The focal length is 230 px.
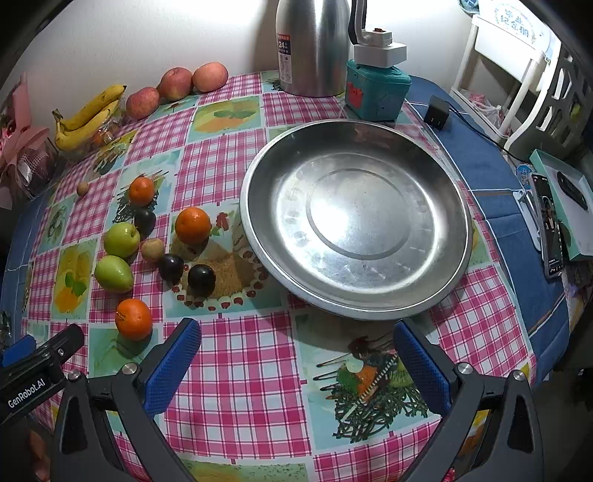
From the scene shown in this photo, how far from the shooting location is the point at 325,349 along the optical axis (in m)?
0.170

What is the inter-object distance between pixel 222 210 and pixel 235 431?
0.212 meters

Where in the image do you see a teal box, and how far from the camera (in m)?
(376,89), 0.235 m

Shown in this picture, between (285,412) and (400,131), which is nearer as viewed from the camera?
(285,412)

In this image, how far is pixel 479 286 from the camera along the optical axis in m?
0.185

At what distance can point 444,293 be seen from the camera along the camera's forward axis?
156 mm

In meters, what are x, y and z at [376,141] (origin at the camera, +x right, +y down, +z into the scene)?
(0.102, -0.143, 0.248)

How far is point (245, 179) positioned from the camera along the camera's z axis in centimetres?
20.7

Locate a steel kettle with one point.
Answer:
(315,45)

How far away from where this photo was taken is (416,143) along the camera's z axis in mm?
226

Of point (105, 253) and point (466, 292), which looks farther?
point (105, 253)

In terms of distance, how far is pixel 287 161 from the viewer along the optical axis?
24.2 cm

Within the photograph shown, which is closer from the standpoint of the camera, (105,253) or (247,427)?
(247,427)

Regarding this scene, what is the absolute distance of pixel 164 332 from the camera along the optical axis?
182 millimetres

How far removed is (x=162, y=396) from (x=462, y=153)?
17.56 inches

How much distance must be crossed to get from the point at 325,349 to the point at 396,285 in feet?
0.283

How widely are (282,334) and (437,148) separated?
34.1 centimetres

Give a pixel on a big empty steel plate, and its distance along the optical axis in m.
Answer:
(356, 293), 0.191 m

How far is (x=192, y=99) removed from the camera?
1.146ft

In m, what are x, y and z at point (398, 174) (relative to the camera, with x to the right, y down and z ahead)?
(0.127, -0.099, 0.246)

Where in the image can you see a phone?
(549, 226)
